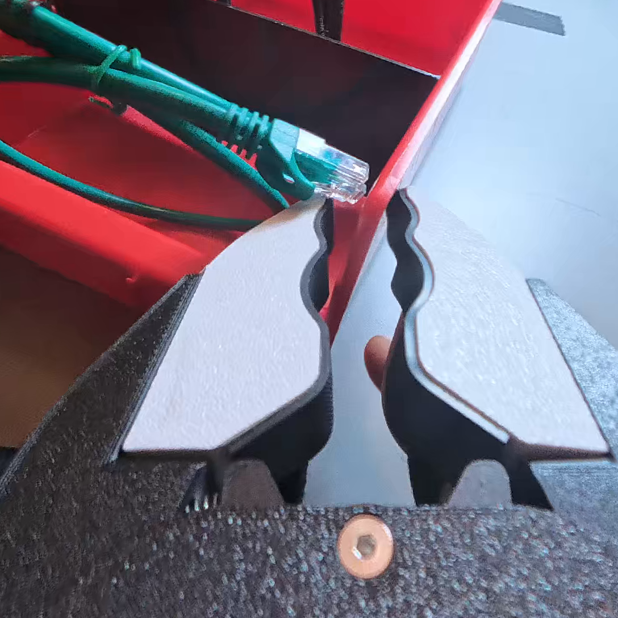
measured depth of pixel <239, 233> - 21.6 centimetres
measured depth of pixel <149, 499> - 6.6 centimetres
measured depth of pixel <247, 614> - 5.2 centimetres
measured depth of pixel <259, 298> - 9.1 centimetres
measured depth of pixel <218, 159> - 12.8 centimetres
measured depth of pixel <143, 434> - 7.3 centimetres
